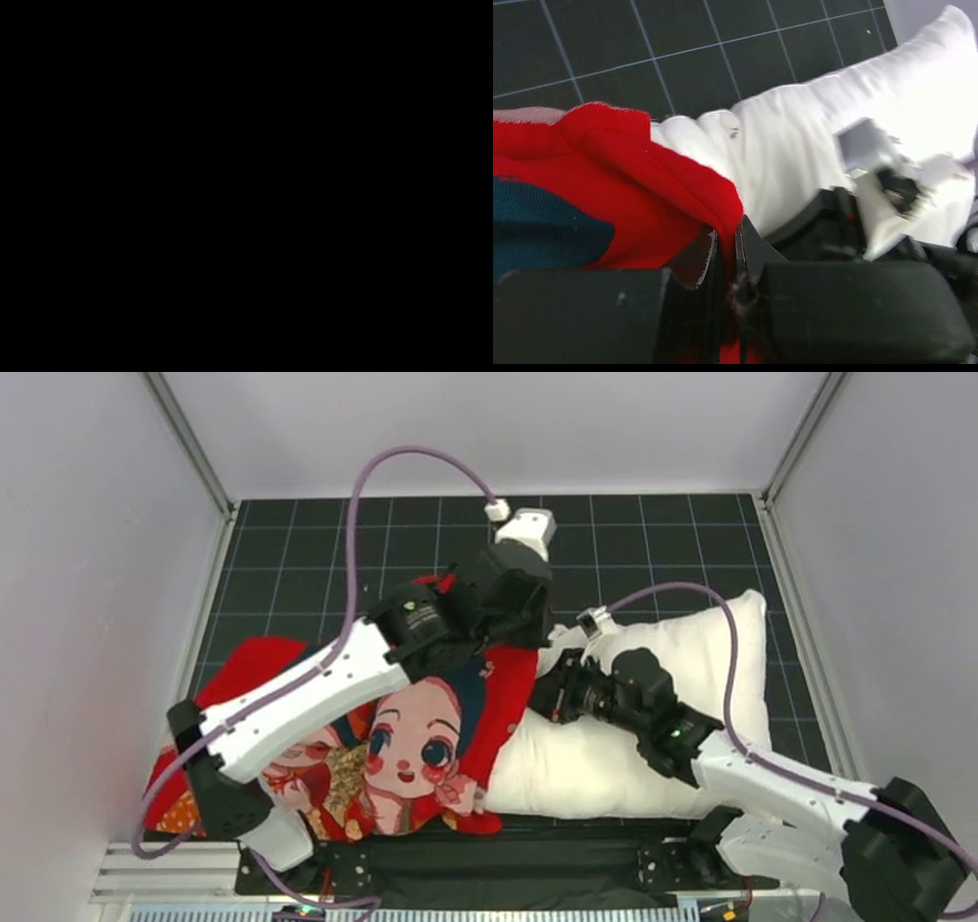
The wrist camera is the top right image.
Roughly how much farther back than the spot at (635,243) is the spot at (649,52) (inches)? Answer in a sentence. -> My estimate is 10 inches.
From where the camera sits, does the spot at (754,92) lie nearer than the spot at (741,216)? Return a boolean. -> False
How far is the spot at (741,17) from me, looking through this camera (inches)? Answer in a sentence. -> The camera is 18 inches from the spot at (741,17).
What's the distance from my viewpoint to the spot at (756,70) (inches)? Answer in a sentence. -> The depth is 18 inches.
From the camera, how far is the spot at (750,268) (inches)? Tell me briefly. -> Roughly 3 inches.
